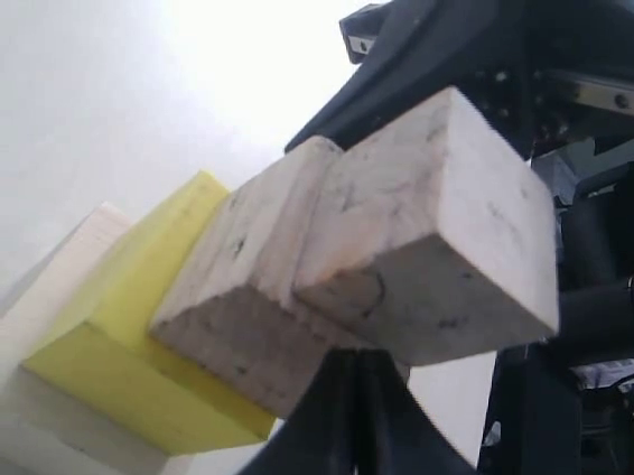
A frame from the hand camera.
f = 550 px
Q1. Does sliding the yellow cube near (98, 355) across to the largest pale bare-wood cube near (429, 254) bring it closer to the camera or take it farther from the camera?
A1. Closer.

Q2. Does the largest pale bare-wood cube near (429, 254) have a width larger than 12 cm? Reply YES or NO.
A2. NO.

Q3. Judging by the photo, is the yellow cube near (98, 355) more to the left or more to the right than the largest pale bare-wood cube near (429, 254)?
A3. Left.

